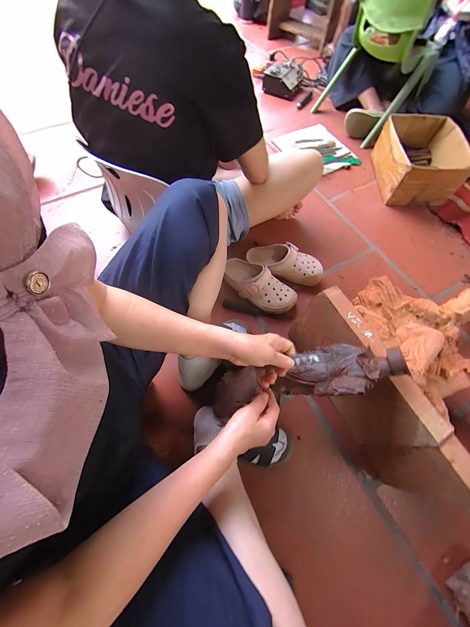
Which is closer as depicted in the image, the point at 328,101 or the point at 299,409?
the point at 299,409

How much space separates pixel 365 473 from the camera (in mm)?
549

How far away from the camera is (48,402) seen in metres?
0.139

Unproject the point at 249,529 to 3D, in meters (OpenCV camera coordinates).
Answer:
(0.020, 0.304, 0.331)

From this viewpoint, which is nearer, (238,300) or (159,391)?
(159,391)

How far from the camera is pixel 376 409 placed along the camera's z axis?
473 mm

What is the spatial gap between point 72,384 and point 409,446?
539 mm

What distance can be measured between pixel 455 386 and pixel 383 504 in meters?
0.314

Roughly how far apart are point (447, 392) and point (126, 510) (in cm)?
67.0

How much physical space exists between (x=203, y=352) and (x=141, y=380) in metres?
0.135

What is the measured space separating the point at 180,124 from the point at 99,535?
0.628m

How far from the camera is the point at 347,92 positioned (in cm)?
115.4

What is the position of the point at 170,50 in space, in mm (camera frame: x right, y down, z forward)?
(-104, -422, 377)

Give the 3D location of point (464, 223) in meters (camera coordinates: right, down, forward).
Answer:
(0.851, -0.334, 0.871)

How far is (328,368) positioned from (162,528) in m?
0.335

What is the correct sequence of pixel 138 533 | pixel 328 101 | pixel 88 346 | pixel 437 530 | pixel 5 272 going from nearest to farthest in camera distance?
pixel 5 272, pixel 88 346, pixel 138 533, pixel 437 530, pixel 328 101

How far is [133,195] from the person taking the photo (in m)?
0.595

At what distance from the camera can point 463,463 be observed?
370 mm

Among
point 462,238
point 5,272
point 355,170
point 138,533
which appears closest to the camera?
point 5,272

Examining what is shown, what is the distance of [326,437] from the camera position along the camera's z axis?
581 millimetres

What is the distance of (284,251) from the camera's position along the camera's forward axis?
0.750 meters

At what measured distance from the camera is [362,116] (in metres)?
1.042

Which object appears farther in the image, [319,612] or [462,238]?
[462,238]
